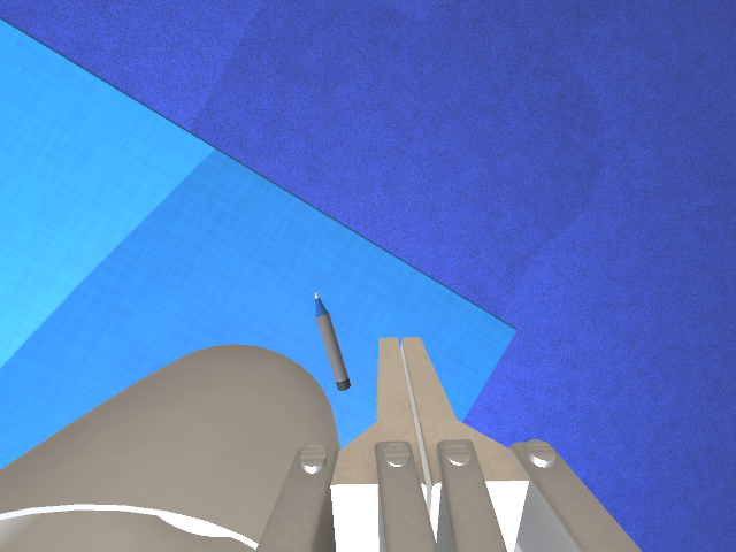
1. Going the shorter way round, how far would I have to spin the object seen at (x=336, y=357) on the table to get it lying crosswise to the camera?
74 degrees
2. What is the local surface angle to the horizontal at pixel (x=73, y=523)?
87 degrees
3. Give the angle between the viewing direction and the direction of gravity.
10 degrees
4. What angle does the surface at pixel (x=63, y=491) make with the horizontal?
90 degrees
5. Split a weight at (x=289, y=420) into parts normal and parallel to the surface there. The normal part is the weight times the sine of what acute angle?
2 degrees
